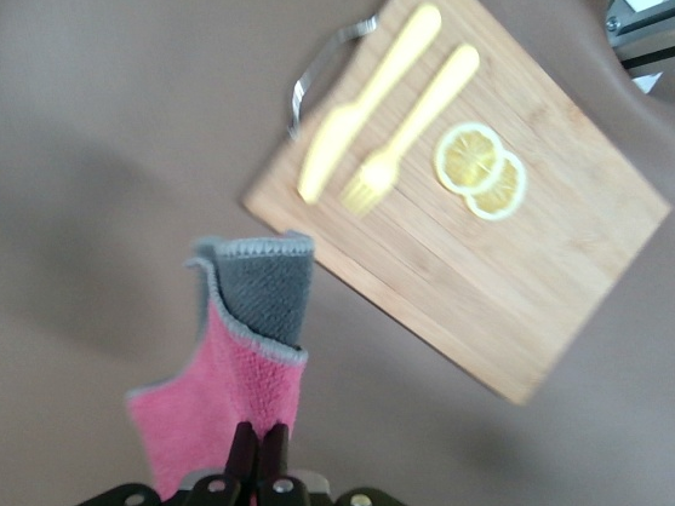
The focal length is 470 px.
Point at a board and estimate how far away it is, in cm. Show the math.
Pixel: (505, 237)
Opposite edges: (379, 305), (550, 77)
Apparent size = sqrt((550 - 379)**2 + (305 - 77)**2) = 285 px
True size ~ 24.0 cm
Depth = focal length * true size / apparent size = 470 * 24.0 / 285 = 39.6 cm
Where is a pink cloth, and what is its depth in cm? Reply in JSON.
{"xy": [216, 401], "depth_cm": 17.7}
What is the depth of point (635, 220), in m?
0.443
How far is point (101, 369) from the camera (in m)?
0.378
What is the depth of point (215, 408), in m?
0.178
